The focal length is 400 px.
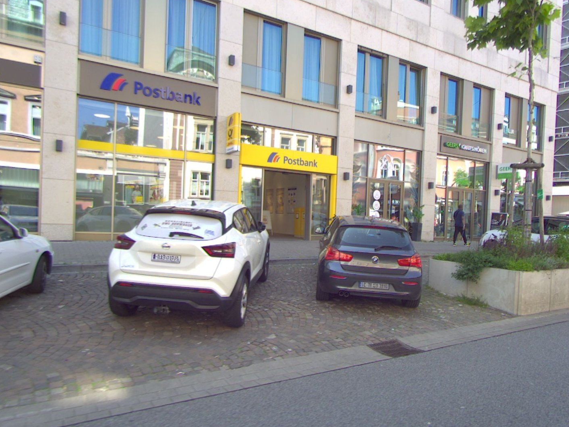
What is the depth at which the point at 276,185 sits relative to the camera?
66.6 feet

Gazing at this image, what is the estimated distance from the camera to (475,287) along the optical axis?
7264mm

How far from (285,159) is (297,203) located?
4189mm

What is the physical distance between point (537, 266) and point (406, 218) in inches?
430

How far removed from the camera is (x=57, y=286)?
22.1 ft

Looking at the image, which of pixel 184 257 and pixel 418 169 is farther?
pixel 418 169

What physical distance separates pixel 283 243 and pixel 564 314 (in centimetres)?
793

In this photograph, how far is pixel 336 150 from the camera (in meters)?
15.6

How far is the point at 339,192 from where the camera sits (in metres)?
15.8

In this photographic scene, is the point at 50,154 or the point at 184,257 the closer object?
the point at 184,257

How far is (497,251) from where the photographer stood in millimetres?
7505

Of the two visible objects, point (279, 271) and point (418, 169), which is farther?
point (418, 169)

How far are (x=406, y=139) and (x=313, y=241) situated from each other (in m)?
6.99

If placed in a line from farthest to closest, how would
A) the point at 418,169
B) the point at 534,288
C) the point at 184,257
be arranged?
the point at 418,169 > the point at 534,288 > the point at 184,257

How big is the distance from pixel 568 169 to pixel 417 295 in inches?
1598

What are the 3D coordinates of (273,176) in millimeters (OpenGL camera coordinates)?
(-578, 1826, -20625)

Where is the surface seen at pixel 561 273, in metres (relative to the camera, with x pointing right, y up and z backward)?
(5.24, -1.09, -7.38)

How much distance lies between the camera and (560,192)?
118ft

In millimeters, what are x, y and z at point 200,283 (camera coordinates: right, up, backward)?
(-1000, -793, -4715)

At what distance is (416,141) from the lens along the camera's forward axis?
1790 cm

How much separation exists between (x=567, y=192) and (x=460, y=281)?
118 ft

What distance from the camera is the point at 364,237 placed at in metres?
6.25

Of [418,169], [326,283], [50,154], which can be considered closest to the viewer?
[326,283]
